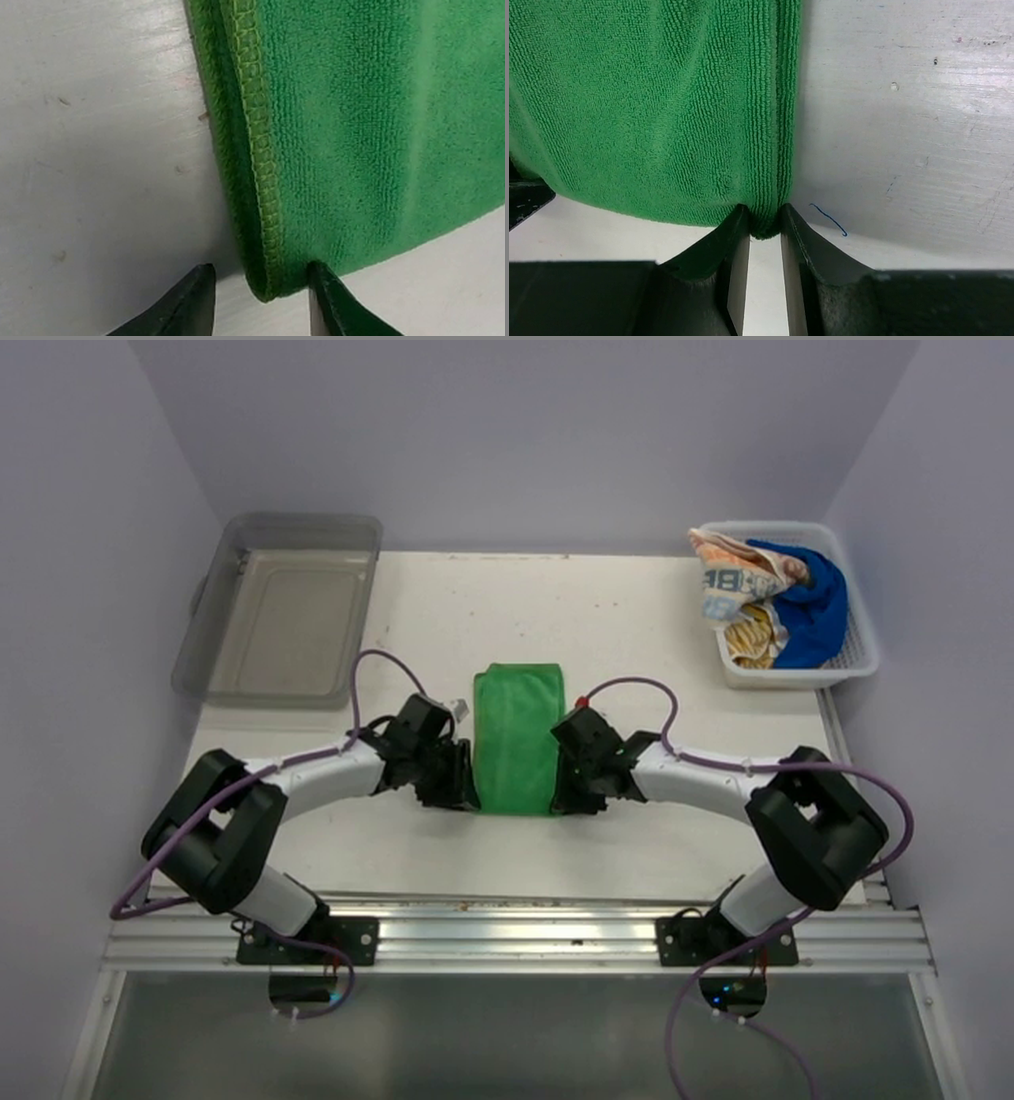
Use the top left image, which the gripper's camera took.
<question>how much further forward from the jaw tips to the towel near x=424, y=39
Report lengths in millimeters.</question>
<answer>Along where the gripper points, the separation between its tips and the towel near x=424, y=39 is 35 mm.</answer>
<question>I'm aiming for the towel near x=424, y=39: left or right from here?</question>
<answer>Relative to my fingers, the towel near x=424, y=39 is on my right.</answer>
